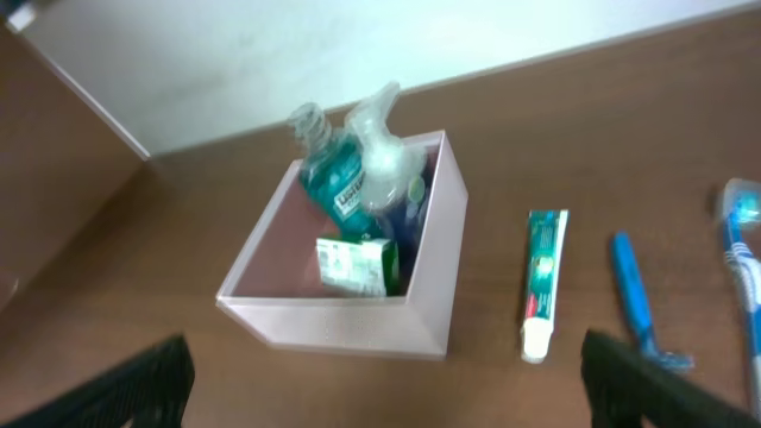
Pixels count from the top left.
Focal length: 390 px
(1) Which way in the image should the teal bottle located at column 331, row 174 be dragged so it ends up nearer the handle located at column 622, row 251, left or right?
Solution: Right
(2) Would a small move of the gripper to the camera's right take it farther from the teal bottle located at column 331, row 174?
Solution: Yes
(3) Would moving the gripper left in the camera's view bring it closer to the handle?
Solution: No
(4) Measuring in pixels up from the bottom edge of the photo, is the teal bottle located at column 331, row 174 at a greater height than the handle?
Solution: Yes
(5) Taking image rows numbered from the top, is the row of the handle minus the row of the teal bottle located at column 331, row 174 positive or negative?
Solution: Positive
